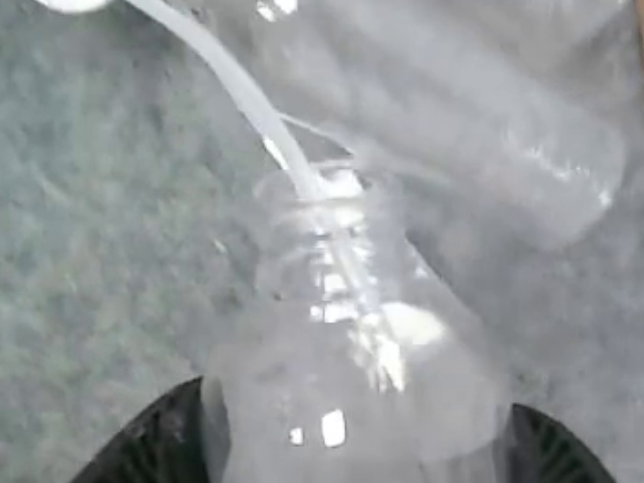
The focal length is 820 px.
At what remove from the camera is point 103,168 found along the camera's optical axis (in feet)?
0.667

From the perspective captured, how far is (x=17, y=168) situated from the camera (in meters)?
0.199

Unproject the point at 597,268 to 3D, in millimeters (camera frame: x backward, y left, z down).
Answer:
(-233, -79, 8)

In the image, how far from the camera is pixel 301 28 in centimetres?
21.0

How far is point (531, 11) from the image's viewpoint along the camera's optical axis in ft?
0.732

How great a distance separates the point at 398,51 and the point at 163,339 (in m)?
0.095

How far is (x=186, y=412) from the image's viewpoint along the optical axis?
0.410 ft

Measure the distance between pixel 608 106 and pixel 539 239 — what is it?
4.2cm

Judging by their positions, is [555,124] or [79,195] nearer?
[79,195]

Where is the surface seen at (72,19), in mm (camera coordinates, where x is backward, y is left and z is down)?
(-199, 58, -52)

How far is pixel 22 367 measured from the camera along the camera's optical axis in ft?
0.668

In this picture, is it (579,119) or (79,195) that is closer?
(79,195)

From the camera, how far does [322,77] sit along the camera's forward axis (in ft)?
0.694

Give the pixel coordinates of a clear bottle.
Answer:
[358, 478]

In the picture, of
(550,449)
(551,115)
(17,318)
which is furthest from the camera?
(551,115)

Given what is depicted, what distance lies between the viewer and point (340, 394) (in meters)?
0.119

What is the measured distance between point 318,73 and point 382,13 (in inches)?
0.90
